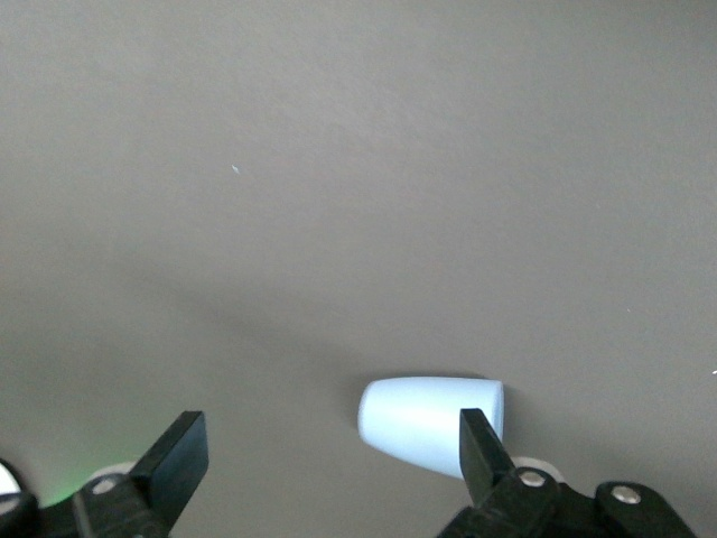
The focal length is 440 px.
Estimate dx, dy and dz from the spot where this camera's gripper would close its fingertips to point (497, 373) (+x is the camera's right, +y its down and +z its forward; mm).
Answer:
(126, 23, 204)

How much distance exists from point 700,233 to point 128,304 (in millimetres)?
546

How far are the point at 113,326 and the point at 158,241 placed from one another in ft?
0.389

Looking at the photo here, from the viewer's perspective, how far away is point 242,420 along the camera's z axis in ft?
1.475

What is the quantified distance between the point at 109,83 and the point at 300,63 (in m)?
0.236

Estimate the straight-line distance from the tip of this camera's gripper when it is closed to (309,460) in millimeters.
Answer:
293

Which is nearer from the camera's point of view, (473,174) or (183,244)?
(473,174)

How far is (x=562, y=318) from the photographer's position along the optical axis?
1.150 feet

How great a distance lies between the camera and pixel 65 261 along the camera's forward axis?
51.4 cm

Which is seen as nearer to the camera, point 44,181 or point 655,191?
point 655,191

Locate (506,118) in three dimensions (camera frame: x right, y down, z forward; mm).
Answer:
(120, -128, 357)

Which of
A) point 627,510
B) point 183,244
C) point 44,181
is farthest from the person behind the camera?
point 44,181

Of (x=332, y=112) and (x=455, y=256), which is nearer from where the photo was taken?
(x=455, y=256)

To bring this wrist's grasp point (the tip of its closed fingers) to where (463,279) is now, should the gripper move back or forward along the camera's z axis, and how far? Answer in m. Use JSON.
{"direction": "forward", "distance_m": 0.210}

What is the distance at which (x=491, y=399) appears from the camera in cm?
33.3

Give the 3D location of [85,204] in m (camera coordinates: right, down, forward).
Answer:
(-0.321, -0.081, 0.500)

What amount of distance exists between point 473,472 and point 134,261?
0.459m

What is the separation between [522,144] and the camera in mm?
354

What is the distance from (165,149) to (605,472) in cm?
51.4

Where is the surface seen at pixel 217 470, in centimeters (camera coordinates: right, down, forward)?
(-15.4, 21.0, 46.2)

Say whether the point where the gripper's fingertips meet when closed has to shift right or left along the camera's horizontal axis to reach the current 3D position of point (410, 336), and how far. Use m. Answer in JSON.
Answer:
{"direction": "right", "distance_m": 0.054}

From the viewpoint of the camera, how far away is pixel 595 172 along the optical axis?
0.339 m

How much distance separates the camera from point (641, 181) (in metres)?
0.329

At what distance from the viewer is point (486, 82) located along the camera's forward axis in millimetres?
360

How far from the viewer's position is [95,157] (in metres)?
0.493

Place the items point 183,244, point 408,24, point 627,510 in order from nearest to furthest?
point 627,510
point 408,24
point 183,244

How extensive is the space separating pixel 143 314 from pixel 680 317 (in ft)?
1.670
